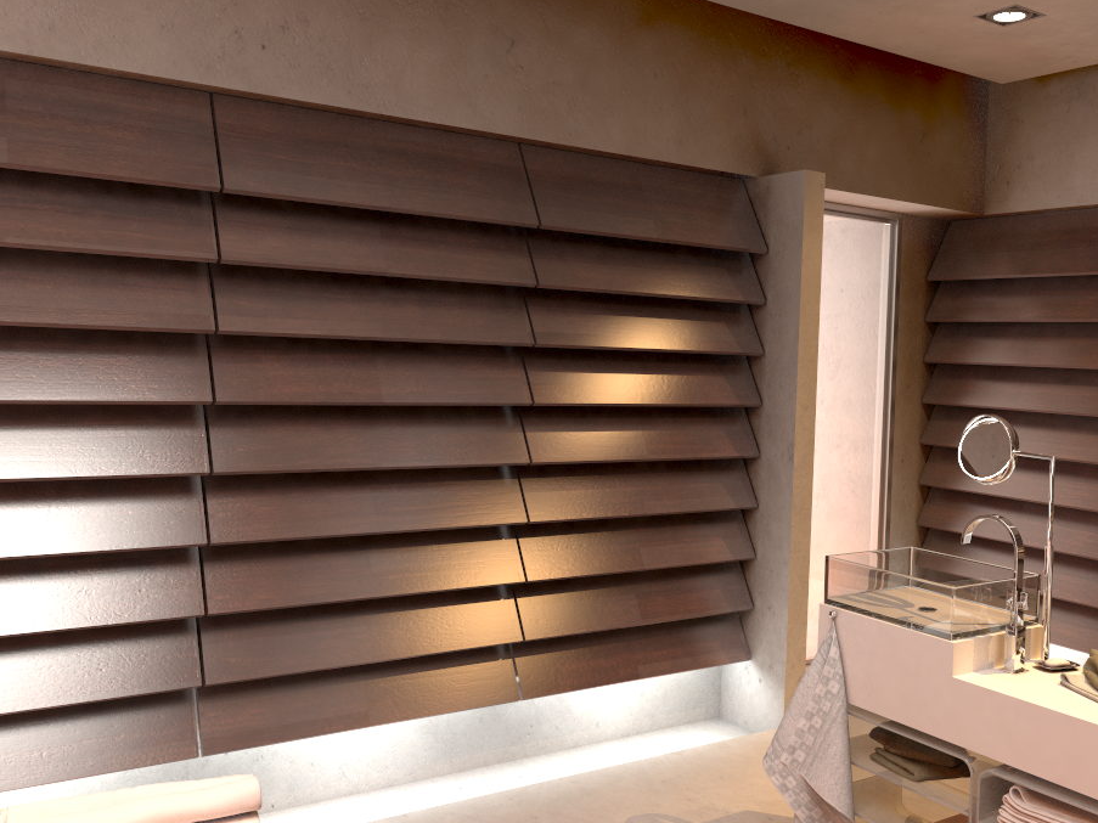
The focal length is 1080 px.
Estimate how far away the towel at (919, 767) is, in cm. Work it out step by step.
Opposite edges: (869, 755), (969, 775)
Real span ≈ 25.4 cm
Span in the image = √((969 - 869)² + (775 - 755)²) = 102 px
Depth = focal length × real span / span in the image = 1080 × 25.4 / 102 = 268.9 cm
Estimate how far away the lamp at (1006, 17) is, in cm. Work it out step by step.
Opposite edges: (977, 15), (1042, 15)
Real span ≈ 21.6 cm
Span in the image = 1042 - 977 = 65 px
Depth = focal length × real span / span in the image = 1080 × 21.6 / 65 = 358.9 cm
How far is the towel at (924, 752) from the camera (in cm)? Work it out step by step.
Opposite edges: (876, 736), (956, 767)
Real span ≈ 22.0 cm
Span in the image = √((956 - 876)² + (767 - 736)²) = 86 px
Depth = focal length × real span / span in the image = 1080 × 22.0 / 86 = 276.3 cm
